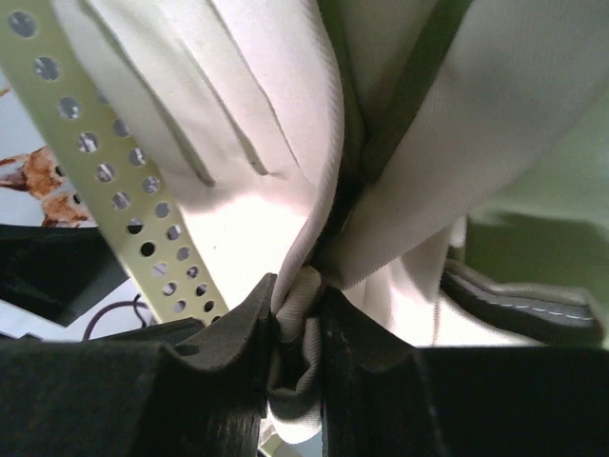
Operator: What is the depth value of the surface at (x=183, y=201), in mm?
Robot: 187 mm.
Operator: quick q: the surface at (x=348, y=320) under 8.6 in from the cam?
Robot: Yep.
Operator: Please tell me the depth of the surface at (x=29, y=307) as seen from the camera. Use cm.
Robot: 18.4 cm.
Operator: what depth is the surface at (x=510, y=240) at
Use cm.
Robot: 13.2 cm.
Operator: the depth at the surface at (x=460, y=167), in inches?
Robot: 4.0 in.
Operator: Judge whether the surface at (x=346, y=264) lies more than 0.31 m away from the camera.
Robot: Nope.
